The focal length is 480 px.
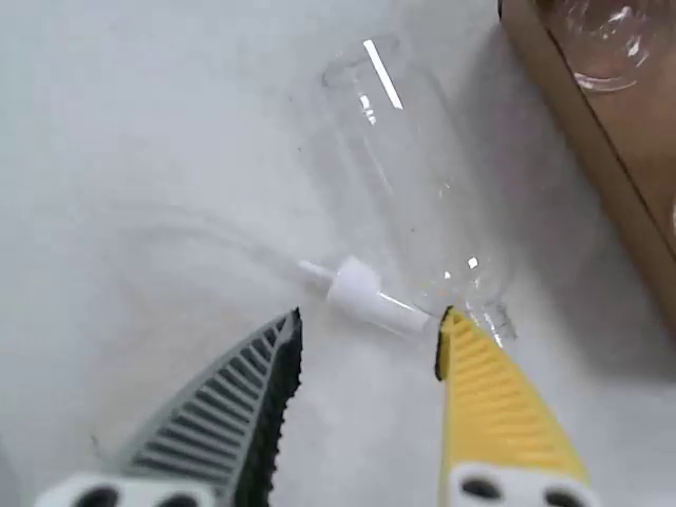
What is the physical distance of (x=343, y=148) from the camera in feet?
0.686

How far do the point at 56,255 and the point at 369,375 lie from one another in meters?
0.177

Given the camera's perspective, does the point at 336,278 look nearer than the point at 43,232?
Yes

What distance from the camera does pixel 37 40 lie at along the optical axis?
261mm

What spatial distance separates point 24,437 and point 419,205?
0.242 metres

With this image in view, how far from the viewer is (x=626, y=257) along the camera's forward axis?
0.179 metres

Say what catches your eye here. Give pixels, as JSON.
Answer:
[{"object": "clear uncapped bottle", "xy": [407, 190]}]

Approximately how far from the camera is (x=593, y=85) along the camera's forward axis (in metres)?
0.183

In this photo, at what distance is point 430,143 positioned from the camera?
0.199 m

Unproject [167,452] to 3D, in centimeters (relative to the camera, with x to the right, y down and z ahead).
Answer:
(-3.0, 3.5, 8.4)

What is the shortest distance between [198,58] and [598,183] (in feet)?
0.610

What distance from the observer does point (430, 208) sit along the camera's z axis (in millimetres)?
198

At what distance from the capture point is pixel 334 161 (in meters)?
0.210

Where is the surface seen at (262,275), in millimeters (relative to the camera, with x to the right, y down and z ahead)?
(-36, 10, 219)

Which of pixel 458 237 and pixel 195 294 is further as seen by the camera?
pixel 195 294

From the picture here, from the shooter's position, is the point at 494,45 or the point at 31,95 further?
the point at 31,95

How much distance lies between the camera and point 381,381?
0.203m

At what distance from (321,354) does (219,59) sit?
14.7cm
